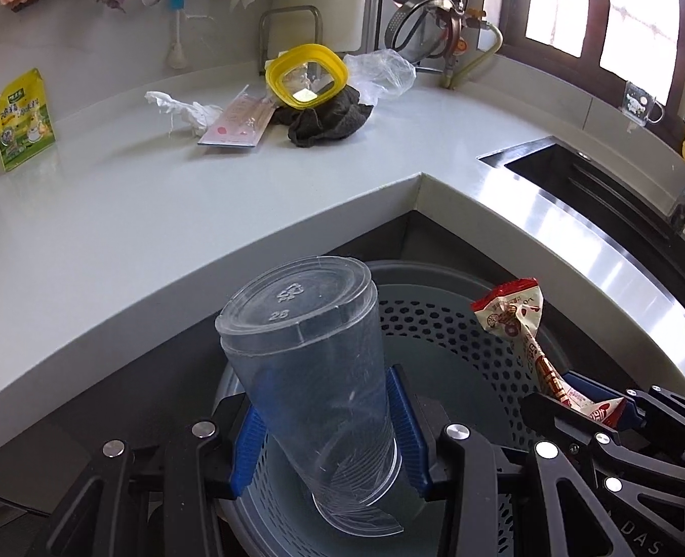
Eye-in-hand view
Input: Say the depth of pixel 413,116. (Unit: centimetres) Roughly is fine. Number only.
Output: 38
Input: Taking 30 cm as the threshold, is pixel 380,184 beyond it from the camera? Reply YES or NO.
Output: NO
Input: Camera-to-pixel 128,83 range in centimetres? Roughly is fine. Number only.
Output: 42
Input: Work out how far pixel 128,275 is from the camera's viewpoint. (Unit: centimetres) Roughly is fine. Number only.
Output: 14
Input: Let me know whether pixel 218,541 is farther from the camera than 2 cm. Reply YES or NO.
Output: YES
Input: Depth check: which is nearer the camera, pixel 552,359 or pixel 109,306?
Output: pixel 109,306
